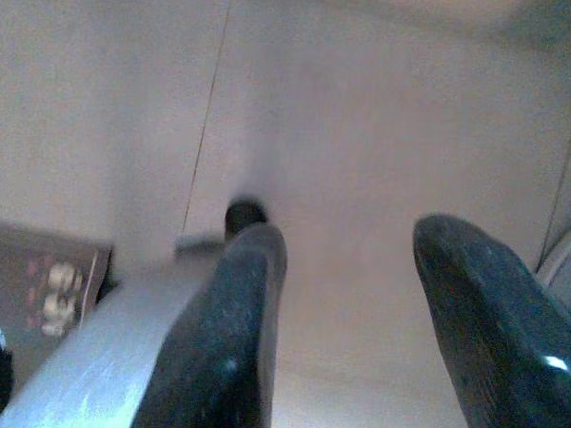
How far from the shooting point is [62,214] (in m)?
0.602

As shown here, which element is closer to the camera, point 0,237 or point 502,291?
point 502,291

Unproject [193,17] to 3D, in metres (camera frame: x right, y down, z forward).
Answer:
(-0.138, -0.296, 0.567)

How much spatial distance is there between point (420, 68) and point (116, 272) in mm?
570

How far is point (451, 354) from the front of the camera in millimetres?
79

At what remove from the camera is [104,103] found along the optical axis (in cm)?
58.1

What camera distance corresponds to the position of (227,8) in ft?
1.855

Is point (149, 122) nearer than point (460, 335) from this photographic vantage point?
No

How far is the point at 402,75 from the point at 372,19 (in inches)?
3.76

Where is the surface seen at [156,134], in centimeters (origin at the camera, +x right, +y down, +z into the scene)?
(-20.0, -12.4, 59.0)

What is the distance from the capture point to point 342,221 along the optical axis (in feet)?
1.991

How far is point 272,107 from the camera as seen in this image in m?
0.584

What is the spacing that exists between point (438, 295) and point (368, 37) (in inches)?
22.63

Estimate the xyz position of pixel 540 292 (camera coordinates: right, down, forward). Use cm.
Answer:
(4.1, 1.3, 6.1)

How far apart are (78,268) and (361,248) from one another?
45.1cm

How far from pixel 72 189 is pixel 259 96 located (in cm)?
32.5

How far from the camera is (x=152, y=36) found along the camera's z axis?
567 mm

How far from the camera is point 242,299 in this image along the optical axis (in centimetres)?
6.3

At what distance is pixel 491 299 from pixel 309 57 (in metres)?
0.570

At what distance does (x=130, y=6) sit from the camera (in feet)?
1.851
